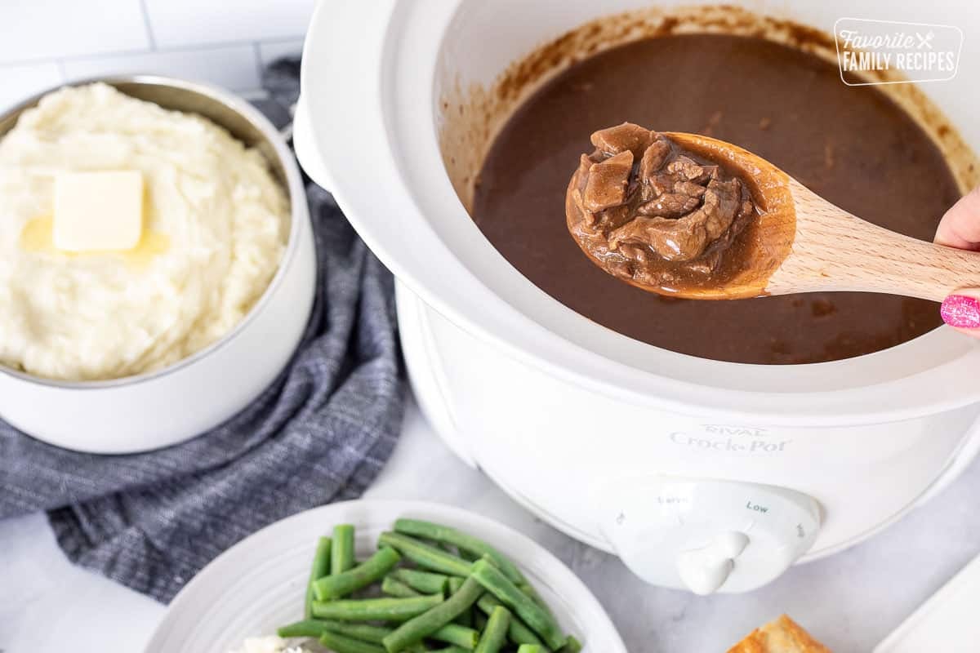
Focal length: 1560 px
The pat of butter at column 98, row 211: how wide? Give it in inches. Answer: 1.3 inches
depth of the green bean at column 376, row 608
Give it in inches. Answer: 21.5 inches
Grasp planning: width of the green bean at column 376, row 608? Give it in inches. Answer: 0.3 inches
